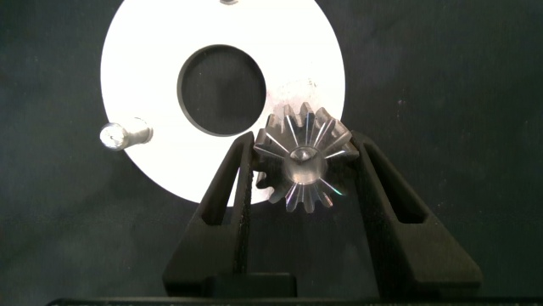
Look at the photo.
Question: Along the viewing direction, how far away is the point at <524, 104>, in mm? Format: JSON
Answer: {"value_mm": 154}

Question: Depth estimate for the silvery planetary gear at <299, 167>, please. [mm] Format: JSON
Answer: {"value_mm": 102}

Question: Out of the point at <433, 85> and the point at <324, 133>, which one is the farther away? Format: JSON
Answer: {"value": "point at <433, 85>"}

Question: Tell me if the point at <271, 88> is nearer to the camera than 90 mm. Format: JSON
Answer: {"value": false}

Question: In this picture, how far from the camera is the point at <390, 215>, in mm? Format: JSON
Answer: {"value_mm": 78}

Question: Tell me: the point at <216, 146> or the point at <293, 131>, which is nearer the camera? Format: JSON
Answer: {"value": "point at <293, 131>"}

